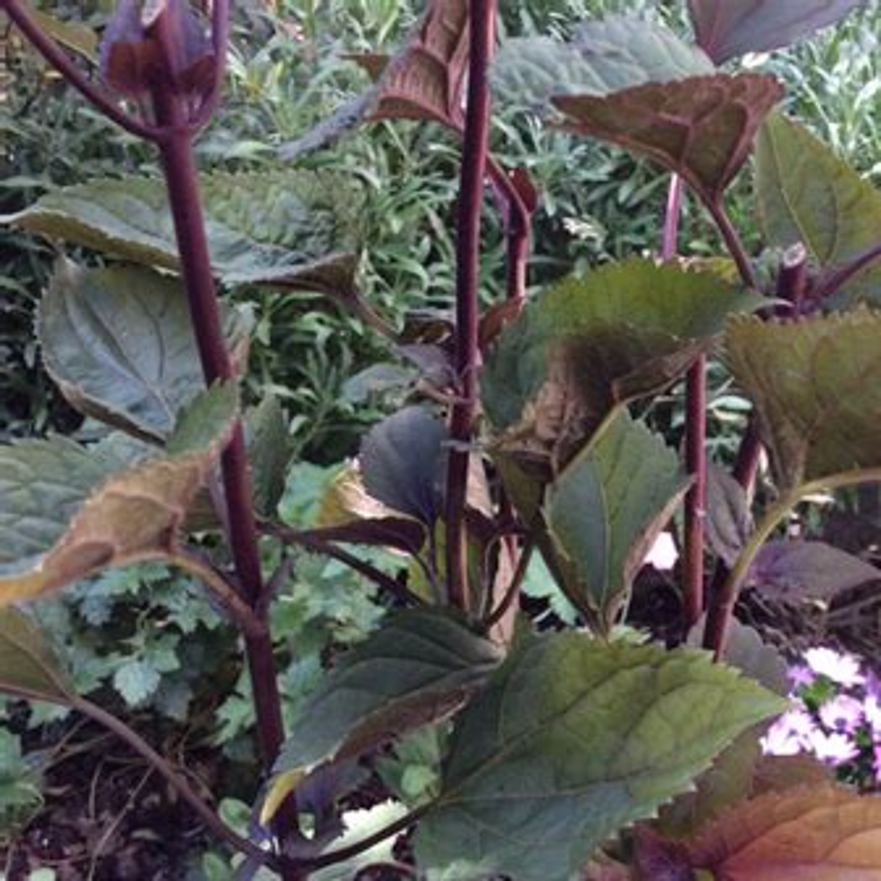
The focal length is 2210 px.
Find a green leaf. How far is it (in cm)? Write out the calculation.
Location: (575, 753)
Endpoints: (415, 850), (730, 669)
Size in the image = sqrt((730 - 415)^2 + (850 - 669)^2) = 363 px
Actual size ≈ 11.1 cm
Distance from the camera = focal length * actual size / size in the image = 2210 * 11.1 / 363 = 67.6 cm
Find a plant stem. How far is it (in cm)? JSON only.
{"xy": [232, 460], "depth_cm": 67.6}
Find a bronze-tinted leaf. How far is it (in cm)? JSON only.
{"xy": [832, 877], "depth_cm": 67.6}
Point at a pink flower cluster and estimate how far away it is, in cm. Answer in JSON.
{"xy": [879, 759], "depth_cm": 126.9}
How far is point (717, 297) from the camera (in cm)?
66.0
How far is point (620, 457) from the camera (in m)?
0.734
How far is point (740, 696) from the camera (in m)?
0.652
